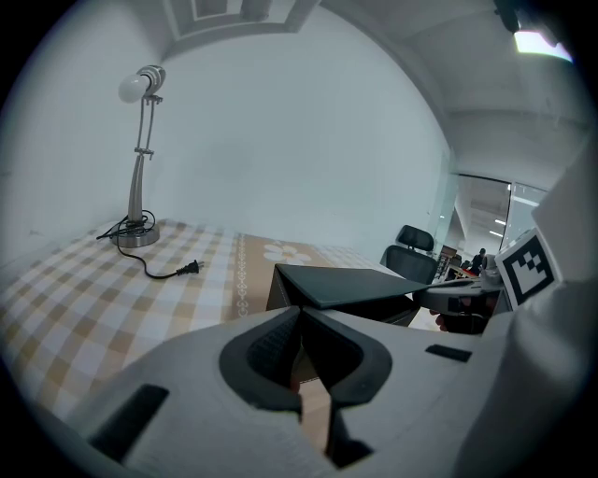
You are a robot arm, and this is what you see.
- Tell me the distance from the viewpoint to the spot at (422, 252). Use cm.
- 110.8 centimeters
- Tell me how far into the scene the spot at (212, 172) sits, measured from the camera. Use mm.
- 462 millimeters
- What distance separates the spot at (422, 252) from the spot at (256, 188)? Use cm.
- 153.1 centimeters
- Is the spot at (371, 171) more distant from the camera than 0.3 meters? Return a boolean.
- true
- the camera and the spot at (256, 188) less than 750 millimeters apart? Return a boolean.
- true
